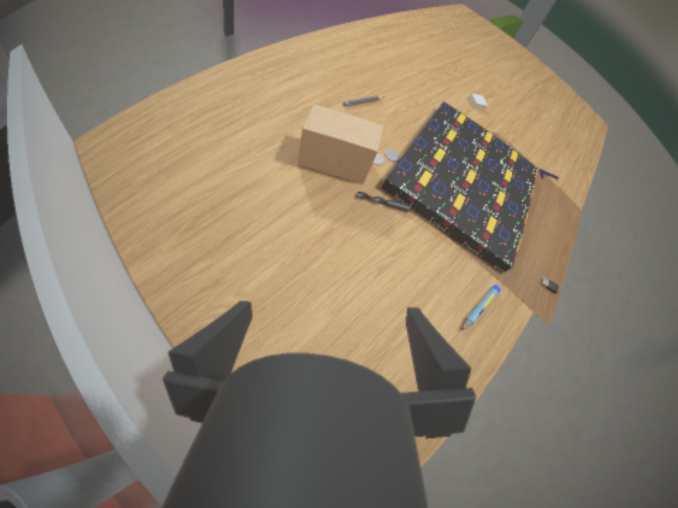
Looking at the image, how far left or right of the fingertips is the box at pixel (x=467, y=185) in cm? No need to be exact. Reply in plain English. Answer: The TCP must translate sideways to align with the box at pixel (x=467, y=185), by 20 cm right.
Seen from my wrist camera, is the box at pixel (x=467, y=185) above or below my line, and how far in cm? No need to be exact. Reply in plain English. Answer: In the gripper frame, the vertical correction needed to align with the box at pixel (x=467, y=185) is 3 cm up.
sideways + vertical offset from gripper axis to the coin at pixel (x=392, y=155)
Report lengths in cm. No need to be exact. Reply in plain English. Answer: Lining the jaws up with the coin at pixel (x=392, y=155) requires a translation of 8 cm right and 8 cm up.
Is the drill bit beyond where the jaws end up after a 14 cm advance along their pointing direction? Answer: yes
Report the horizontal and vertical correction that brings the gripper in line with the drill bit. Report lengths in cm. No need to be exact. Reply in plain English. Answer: To point right at the drill bit, I need to shift 6 cm right and 1 cm up.
